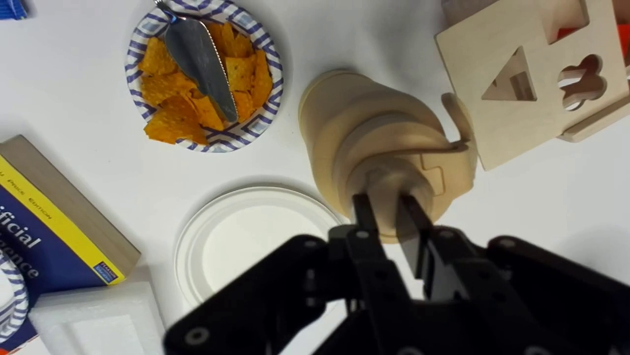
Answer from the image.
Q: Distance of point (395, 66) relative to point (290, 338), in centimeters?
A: Approximately 35.8 cm.
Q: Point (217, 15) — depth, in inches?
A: 13.7 in or so.
